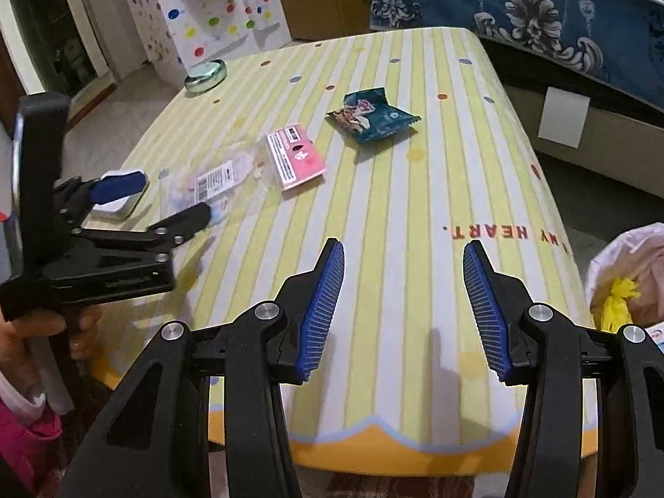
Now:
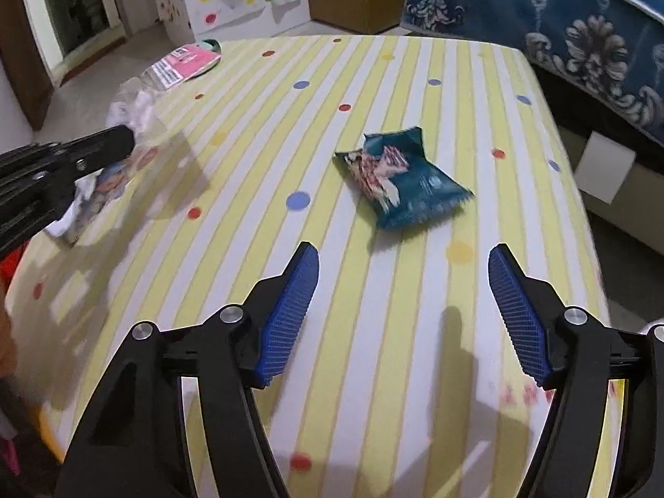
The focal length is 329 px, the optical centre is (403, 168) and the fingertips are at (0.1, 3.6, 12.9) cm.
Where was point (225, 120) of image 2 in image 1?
[242, 111]
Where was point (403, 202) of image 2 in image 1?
[372, 127]
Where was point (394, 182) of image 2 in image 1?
[365, 116]
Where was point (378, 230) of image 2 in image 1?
[360, 151]
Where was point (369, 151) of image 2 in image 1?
[347, 103]
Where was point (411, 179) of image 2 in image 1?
[377, 115]
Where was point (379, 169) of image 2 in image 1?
[356, 113]
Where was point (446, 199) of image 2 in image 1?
[403, 123]
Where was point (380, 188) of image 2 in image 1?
[357, 120]
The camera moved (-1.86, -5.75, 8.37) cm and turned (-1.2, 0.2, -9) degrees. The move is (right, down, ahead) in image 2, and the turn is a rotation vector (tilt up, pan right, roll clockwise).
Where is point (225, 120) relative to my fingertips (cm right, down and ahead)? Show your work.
Match in image 1: (242, 111)
Lens distortion: too large to triangulate
Depth by eye: about 24.7 cm
Right of the camera: about -15.1 cm
Down from the camera: about -4.1 cm
From the fingertips = (right, down, depth) - fingertips = (-15.1, -4.1, 24.7) - (0.1, 3.6, 12.9) = (-15.2, -7.7, 11.8) cm
If I closed now, would that point be between the fingertips? no
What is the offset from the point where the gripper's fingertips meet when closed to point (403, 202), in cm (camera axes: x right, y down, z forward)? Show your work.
Match in image 1: (372, 127)
Lens distortion: small
With the camera's turn undone = (372, 127) rotated by (1.2, -0.2, 9) degrees = (378, 116)
Shift in y = 116 - 202 = -86 px
Pixels from centre = 116 - 168 = -52 px
Depth = (focal length * move down - pixels from centre * move ahead) / shift = (329 * (-5.75) - (-52) * 8.37) / (-86) = (-1891.75 - (-435.24)) / (-86) = -1456.51 / (-86) = 16.9 cm
Right of the camera = (x - centre x) * depth / focal length = (403 - 403) * 16.9 / 329 = 0.0 cm
Down from the camera = (y - centre y) * depth / focal length = (202 - 168) * 16.9 / 329 = 1.7 cm
From the fingertips = (right, down, depth) - fingertips = (0.0, 1.7, 16.9) - (0.1, 3.6, 12.9) = (-0.1, -1.9, 4.0) cm
If I closed now, would that point be between the fingertips? no
